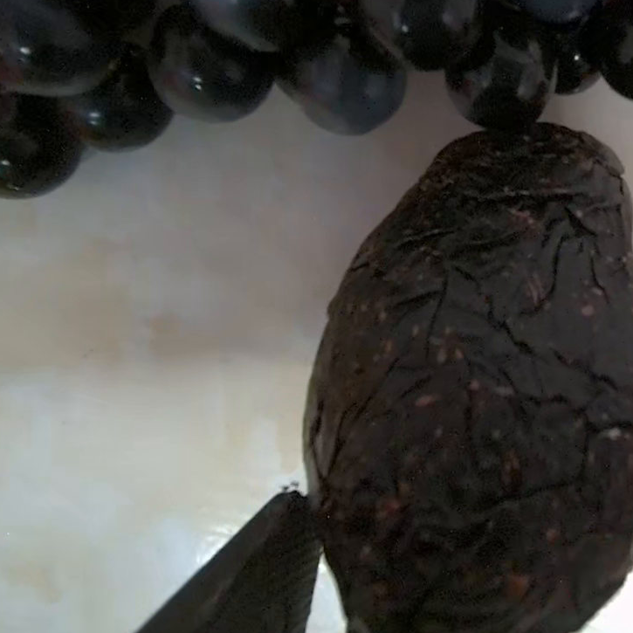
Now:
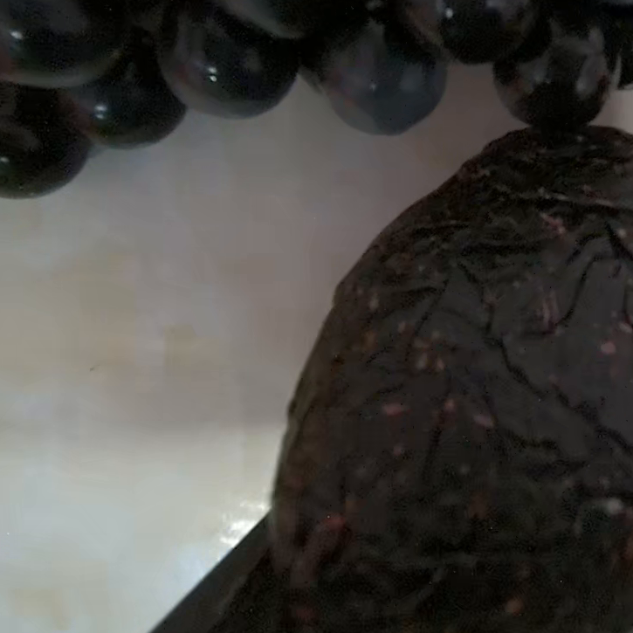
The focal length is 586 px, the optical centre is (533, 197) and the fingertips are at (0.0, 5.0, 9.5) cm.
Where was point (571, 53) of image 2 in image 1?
[512, 62]
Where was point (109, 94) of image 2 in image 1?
[102, 102]
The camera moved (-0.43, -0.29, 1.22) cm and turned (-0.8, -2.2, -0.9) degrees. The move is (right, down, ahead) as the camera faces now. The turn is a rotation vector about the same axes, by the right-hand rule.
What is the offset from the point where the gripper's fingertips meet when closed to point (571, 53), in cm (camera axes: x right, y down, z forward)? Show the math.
In image 1: (512, 62)
Lens distortion: small
With the camera's turn undone = (512, 62) rotated by (0.8, 2.2, 0.9) degrees = (537, 53)
Disparity in x = 537 - 571 = -34 px
Pixels from centre = 537 - 533 = 4 px
Depth = (focal length · move right - pixels from centre · move ahead) / disparity = (586 · (-0.43) - 4 · 1.22) / (-34) = (-251.98 - 4.88) / (-34) = -256.86 / (-34) = 7.6 cm
Right of the camera ≈ 0.5 cm
Down from the camera ≈ -1.7 cm
From the fingertips = (right, down, depth) - fingertips = (0.5, -1.7, 7.6) - (0.0, 5.0, 9.5) = (0.5, -6.7, -1.9) cm
Is that point where the fingertips would close? no
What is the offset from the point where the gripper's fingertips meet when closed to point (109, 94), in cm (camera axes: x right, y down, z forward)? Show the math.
In image 1: (102, 102)
Lens distortion: small
With the camera's turn undone = (102, 102) rotated by (0.8, 2.2, 0.9) degrees = (136, 90)
Disparity in x = 136 - 109 = 27 px
Pixels from centre = 136 - 533 = -397 px
Depth = (focal length · move right - pixels from centre · move ahead) / disparity = (586 · (-0.43) - (-397) · 1.22) / 27 = (-251.98 - (-484.34)) / 27 = 232.36 / 27 = 8.6 cm
Right of the camera = (x - centre x) · depth / focal length = (109 - 533) · 8.6 / 586 = -6.2 cm
Down from the camera = (y - centre y) · depth / focal length = (94 - 197) · 8.6 / 586 = -1.5 cm
From the fingertips = (right, down, depth) - fingertips = (-6.2, -1.5, 8.6) - (0.0, 5.0, 9.5) = (-6.2, -6.5, -0.9) cm
Is that point where the fingertips would close? no
